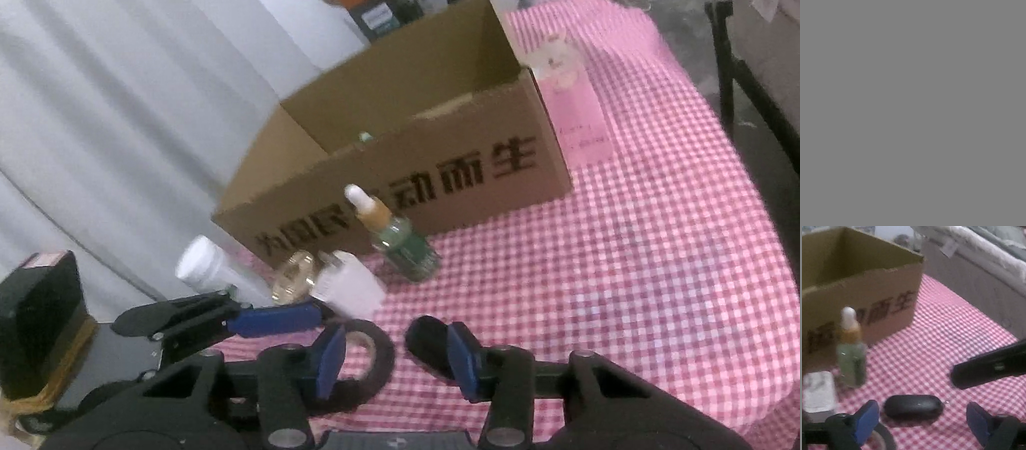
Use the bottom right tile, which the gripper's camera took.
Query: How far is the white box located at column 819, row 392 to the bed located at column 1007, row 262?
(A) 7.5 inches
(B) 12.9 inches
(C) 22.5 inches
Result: C
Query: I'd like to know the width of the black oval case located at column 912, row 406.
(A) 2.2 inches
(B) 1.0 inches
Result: B
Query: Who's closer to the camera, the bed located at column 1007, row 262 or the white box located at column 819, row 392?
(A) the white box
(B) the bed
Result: A
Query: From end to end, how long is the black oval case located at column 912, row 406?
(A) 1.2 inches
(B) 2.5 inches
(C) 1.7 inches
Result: B
